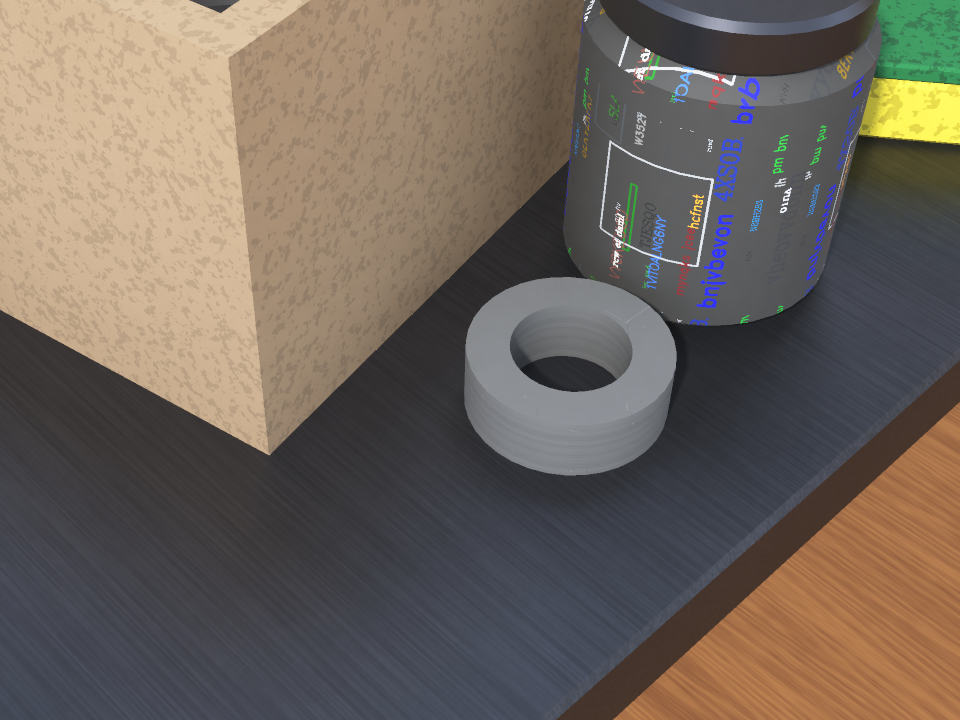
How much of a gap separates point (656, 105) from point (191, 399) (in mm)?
141

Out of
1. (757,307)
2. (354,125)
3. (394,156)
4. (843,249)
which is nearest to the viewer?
(354,125)

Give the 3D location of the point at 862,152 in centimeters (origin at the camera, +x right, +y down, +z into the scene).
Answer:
(12.4, -6.7, 48.3)

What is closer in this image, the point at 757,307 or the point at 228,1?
the point at 757,307

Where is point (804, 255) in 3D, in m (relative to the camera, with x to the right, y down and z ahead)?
(0.089, -0.029, 0.407)

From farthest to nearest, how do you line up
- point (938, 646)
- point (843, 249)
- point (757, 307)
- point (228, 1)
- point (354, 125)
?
point (938, 646)
point (228, 1)
point (843, 249)
point (757, 307)
point (354, 125)

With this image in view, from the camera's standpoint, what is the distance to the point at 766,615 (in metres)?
1.250

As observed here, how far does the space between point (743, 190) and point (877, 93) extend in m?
0.119

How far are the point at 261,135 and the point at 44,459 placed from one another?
0.375ft

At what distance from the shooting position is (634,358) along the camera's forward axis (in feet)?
1.264

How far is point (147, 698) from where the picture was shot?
0.331 m

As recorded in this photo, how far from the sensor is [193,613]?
0.348 metres

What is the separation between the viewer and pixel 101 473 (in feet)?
1.237

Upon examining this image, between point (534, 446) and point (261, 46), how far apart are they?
126 mm

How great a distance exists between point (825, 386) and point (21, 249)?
0.218m

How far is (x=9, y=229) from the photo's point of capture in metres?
0.388

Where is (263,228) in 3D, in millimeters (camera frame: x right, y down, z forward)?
(-49, -30, 336)

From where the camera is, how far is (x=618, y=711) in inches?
14.29

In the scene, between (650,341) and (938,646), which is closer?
(650,341)

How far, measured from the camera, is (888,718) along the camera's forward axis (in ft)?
3.883

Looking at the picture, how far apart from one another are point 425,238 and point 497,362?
0.047 m

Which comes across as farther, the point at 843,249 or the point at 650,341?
the point at 843,249

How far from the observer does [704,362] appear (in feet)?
1.352
